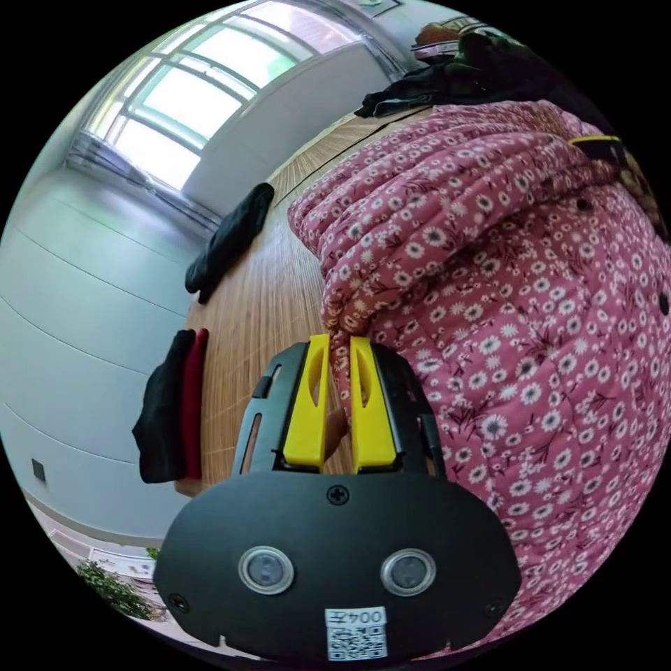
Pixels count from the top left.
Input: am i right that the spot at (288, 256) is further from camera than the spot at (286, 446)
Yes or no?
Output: yes
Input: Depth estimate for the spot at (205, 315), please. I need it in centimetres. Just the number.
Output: 65.0
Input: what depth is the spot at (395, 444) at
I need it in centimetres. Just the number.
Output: 6.5
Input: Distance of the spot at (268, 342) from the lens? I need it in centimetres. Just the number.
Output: 30.3
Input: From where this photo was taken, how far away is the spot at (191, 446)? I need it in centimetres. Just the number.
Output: 35.0
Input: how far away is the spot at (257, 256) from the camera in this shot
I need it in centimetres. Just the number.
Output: 48.2
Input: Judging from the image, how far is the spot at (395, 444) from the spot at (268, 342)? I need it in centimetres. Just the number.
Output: 27.4
